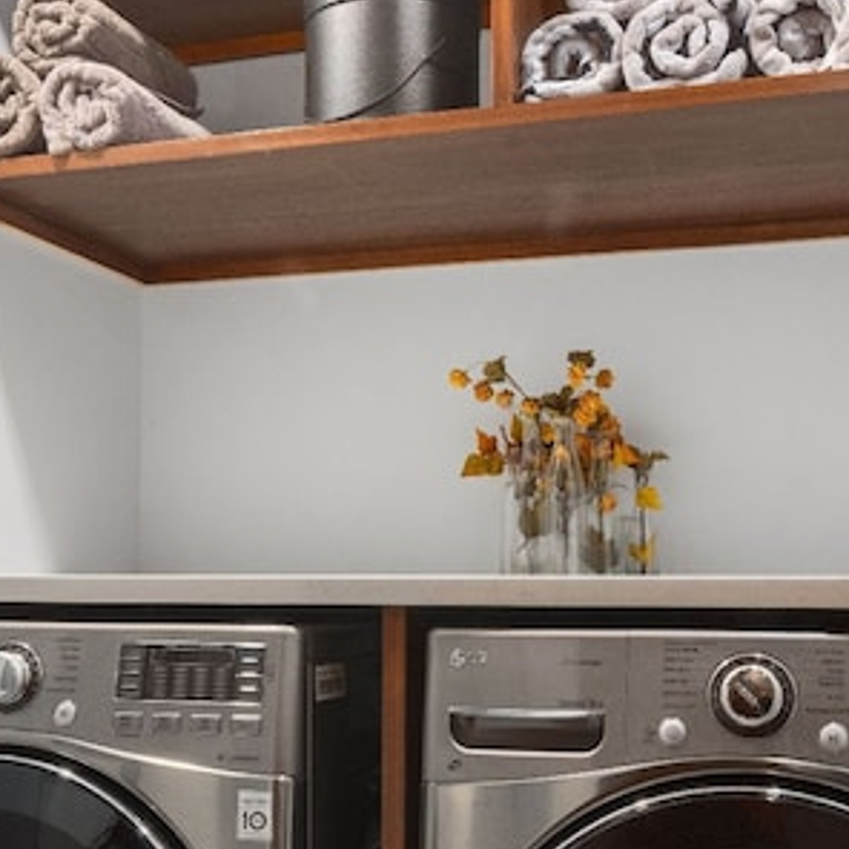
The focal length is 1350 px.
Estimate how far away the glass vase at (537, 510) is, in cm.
205.3
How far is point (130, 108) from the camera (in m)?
1.959
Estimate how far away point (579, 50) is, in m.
1.825
